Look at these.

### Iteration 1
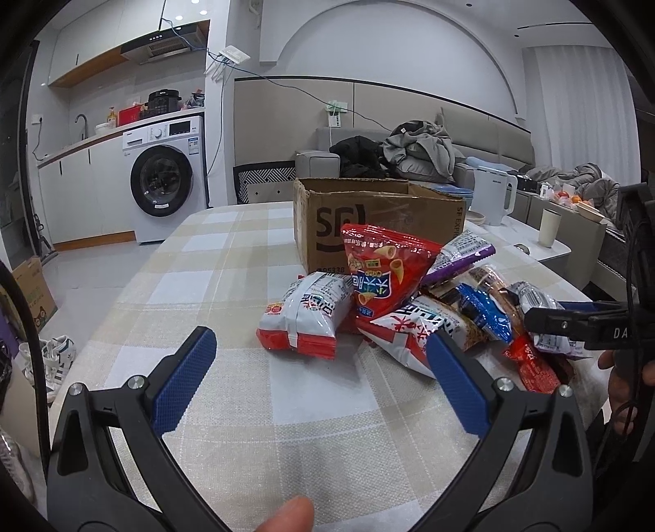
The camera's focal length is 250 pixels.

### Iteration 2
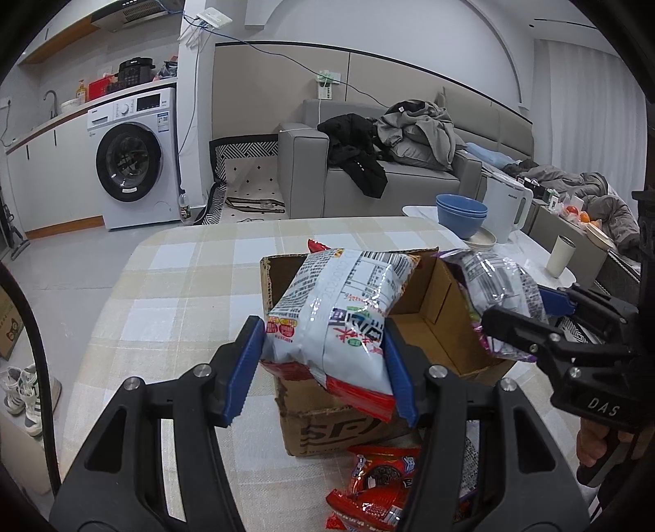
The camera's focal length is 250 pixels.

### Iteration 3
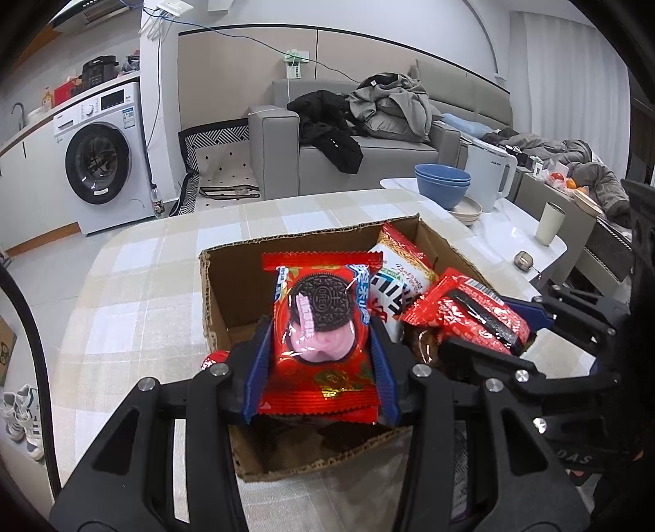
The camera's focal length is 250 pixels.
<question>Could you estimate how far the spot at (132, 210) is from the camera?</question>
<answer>164.9 centimeters</answer>
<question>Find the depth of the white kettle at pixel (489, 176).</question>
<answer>93.7 centimeters</answer>
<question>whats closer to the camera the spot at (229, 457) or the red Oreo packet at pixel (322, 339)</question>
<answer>the spot at (229, 457)</answer>
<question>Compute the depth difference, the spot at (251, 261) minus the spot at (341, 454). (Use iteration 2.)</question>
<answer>29.8 centimeters</answer>
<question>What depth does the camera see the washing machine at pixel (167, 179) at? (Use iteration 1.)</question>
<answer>169.1 centimeters</answer>
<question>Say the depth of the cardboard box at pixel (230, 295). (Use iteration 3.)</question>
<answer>27.7 centimeters</answer>
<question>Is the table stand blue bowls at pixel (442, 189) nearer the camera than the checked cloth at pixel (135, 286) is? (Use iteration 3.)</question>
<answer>no</answer>
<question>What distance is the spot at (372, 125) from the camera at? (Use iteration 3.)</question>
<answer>198.8 centimeters</answer>
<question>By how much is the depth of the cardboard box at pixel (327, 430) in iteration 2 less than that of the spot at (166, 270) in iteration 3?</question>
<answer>22.6 centimeters</answer>
